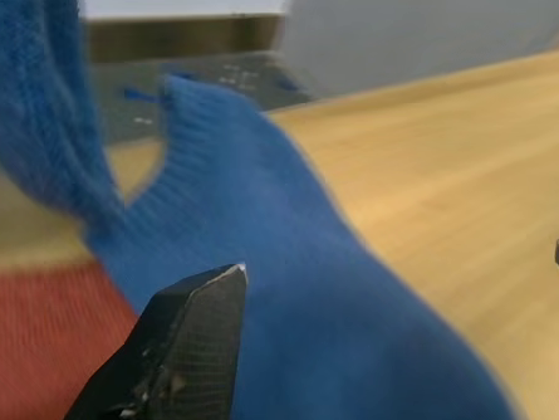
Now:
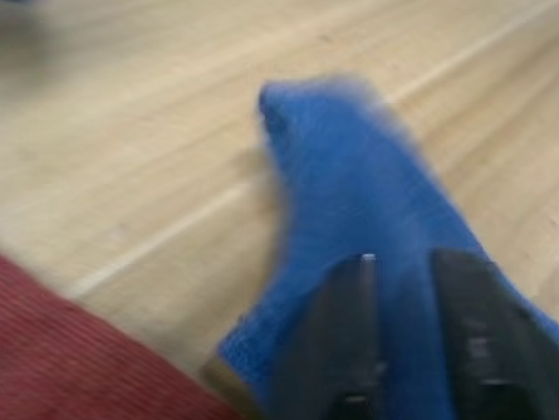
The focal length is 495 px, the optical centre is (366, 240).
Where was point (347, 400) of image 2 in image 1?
on the gripper
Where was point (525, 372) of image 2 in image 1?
on the gripper
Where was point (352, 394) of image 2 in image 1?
on the gripper
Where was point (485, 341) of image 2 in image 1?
on the gripper
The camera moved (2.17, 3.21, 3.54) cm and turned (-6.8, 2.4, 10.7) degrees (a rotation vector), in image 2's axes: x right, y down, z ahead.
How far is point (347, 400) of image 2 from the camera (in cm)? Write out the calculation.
Match in image 1: it moves with the camera, so can't triangulate
Depth by eye ≈ 6.6 cm
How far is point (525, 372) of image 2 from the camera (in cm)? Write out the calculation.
Match in image 1: it moves with the camera, so can't triangulate
Depth by eye ≈ 6.8 cm
